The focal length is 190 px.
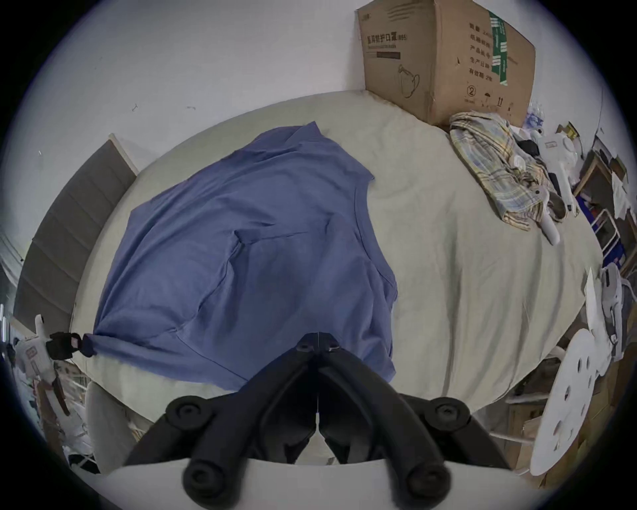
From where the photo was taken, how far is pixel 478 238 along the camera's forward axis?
0.195 metres

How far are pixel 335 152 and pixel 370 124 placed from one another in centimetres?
21.1

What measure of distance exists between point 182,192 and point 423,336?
0.517 metres

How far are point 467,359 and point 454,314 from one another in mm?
50

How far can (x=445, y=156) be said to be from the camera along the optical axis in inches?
11.83

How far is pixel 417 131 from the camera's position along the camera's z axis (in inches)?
14.60

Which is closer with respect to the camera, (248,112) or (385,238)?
(385,238)

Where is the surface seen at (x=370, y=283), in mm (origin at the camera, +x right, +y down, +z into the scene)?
(53, 29, 189)

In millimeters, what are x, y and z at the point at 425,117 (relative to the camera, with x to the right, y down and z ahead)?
(324, -417, 410)

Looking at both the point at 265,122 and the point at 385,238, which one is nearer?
the point at 385,238

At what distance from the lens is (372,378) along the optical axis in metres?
0.063

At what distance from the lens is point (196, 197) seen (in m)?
0.322

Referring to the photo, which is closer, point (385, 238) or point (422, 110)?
point (385, 238)

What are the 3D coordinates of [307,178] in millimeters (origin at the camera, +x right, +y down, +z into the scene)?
(-18, -123, 288)

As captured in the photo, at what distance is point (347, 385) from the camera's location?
6.2cm

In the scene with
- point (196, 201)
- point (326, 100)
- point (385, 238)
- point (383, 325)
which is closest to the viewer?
point (383, 325)

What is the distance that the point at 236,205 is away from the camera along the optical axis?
27.4 centimetres

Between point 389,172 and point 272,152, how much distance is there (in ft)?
0.743

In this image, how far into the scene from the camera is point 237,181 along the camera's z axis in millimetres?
312

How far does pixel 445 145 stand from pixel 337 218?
0.357 meters

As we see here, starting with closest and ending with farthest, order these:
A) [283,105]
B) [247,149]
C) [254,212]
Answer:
[254,212], [247,149], [283,105]

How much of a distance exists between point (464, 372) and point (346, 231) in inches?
8.05

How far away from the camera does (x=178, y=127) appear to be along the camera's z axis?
701mm
